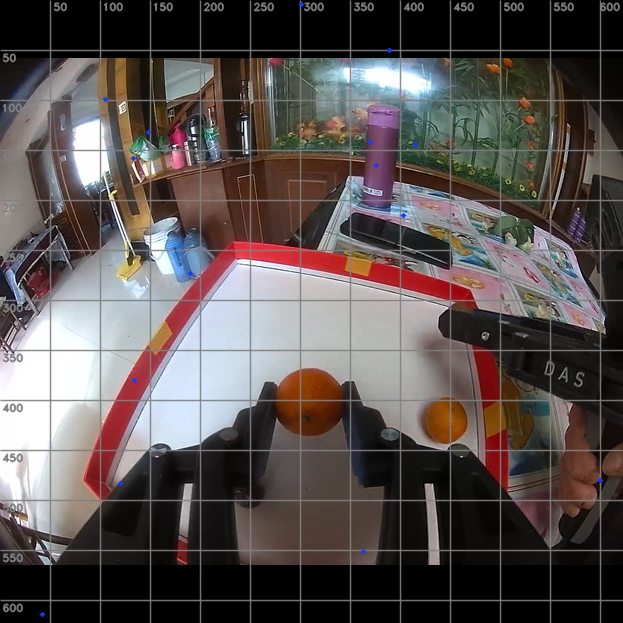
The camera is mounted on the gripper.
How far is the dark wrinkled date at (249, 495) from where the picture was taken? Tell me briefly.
Looks like 10 cm.

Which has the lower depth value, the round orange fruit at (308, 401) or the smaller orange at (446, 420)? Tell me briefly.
That would be the round orange fruit.

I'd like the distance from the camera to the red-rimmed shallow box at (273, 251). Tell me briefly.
I'd say 24 cm.

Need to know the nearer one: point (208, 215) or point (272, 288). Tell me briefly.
That would be point (272, 288).

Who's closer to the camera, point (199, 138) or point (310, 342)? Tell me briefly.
Pretty sure it's point (310, 342).

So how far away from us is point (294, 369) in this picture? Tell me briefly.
It's 17 cm away.

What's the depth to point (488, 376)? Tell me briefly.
15 cm or so.

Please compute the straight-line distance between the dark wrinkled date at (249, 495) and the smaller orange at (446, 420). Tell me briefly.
Around 12 cm.

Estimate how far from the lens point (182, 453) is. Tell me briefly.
I'd say 7 cm.

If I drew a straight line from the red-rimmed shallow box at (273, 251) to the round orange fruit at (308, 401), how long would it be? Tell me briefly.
It's about 18 cm.

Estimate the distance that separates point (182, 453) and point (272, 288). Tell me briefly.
Close to 18 cm.

